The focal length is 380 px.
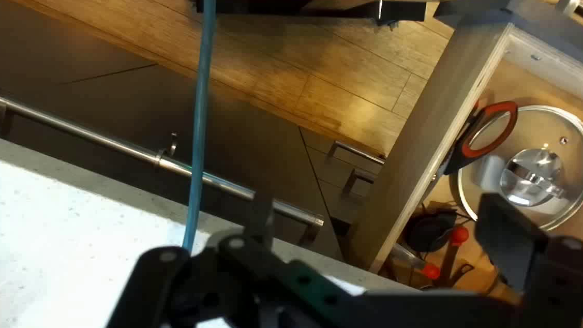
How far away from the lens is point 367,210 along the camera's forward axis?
49.1cm

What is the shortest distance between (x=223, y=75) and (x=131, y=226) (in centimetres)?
87.9

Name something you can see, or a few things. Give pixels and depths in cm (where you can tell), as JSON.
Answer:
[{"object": "open drawer", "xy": [429, 149], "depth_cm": 40.0}, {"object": "glass pot lid", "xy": [532, 178]}]

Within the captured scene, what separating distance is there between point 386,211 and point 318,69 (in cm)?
81.8

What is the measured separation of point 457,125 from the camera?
1.236ft

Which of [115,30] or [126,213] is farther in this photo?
[115,30]

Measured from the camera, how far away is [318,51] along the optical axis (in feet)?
3.803

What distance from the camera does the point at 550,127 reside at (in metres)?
0.468

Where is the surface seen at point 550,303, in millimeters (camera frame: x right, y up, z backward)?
(57, -31, -83)

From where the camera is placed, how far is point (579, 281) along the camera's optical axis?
0.090 meters

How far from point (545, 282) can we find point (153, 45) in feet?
3.871

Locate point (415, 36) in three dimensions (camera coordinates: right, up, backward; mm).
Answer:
(379, 389, -1150)

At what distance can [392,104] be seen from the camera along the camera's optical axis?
1223 mm

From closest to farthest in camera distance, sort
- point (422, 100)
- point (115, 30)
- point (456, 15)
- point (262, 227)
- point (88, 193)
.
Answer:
point (262, 227), point (88, 193), point (456, 15), point (422, 100), point (115, 30)

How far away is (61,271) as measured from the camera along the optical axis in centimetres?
36.2

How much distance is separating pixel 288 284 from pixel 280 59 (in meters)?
1.124

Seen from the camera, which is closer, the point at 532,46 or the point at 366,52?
the point at 532,46

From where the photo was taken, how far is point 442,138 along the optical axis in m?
0.384
